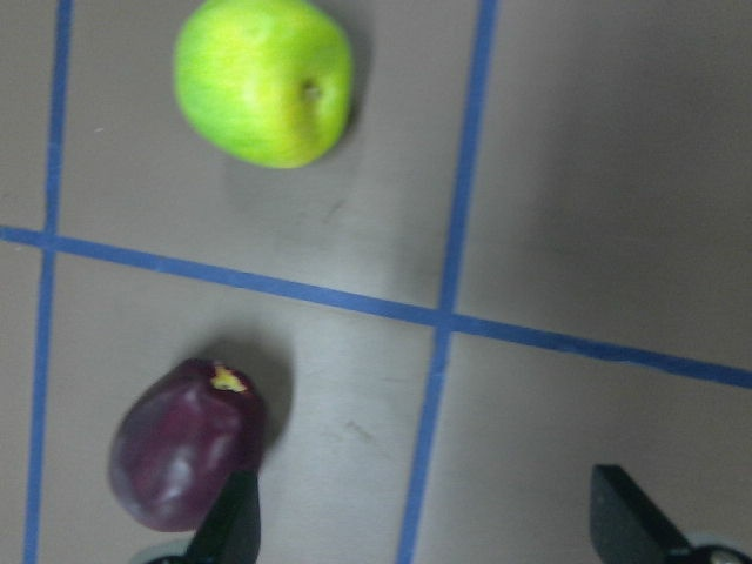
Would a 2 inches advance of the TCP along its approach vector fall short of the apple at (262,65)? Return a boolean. true
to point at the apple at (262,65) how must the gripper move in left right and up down 2.5 inches to the left, 5.6 inches up
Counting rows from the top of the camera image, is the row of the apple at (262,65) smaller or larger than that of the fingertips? smaller
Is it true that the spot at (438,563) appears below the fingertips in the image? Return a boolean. true
